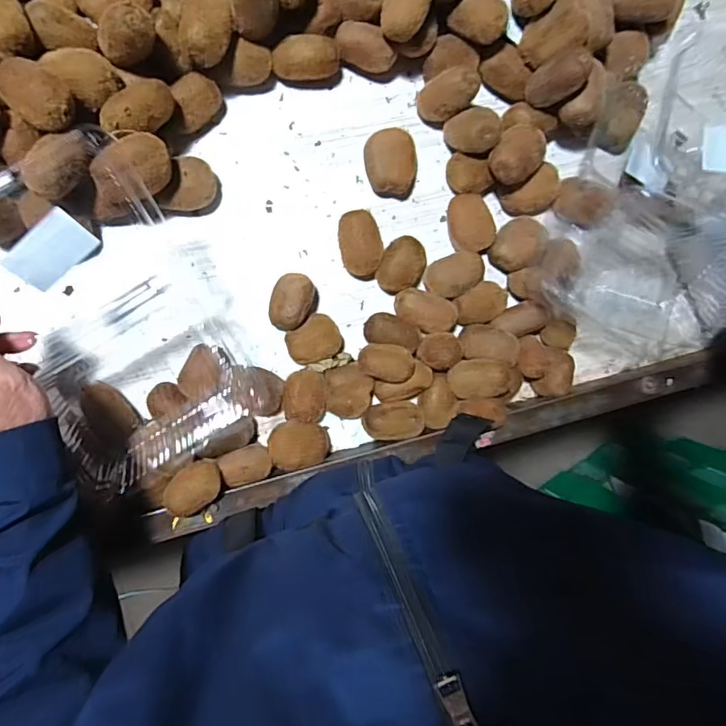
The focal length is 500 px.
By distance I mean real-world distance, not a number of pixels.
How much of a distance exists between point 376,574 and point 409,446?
0.26m

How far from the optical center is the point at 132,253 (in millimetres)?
457

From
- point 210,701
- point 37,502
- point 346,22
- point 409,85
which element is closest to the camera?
point 210,701

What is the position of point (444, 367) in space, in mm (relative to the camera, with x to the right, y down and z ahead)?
(77, 1, 511)

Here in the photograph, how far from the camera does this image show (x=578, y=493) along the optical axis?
1353mm

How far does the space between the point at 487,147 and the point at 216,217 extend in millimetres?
278

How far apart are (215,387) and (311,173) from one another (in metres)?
0.24

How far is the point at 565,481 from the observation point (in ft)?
4.56

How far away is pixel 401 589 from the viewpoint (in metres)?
0.26

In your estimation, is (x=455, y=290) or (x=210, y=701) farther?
(x=455, y=290)

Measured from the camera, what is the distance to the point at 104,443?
0.47 metres

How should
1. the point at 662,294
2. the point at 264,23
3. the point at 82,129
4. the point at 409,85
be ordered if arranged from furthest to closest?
the point at 662,294 → the point at 409,85 → the point at 264,23 → the point at 82,129

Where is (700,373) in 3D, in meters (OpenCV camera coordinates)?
(0.348, 0.005, 0.581)

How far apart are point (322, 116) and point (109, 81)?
0.700ft

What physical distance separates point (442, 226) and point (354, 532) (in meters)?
0.36

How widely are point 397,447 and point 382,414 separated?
0.04 m

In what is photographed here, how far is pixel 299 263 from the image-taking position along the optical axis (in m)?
0.51

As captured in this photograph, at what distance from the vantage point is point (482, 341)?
53.0 cm

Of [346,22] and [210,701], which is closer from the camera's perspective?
[210,701]

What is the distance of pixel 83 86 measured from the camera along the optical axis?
364mm

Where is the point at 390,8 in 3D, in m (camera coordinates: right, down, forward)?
(0.025, -0.333, 0.442)

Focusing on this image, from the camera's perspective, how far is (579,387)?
59.1 centimetres
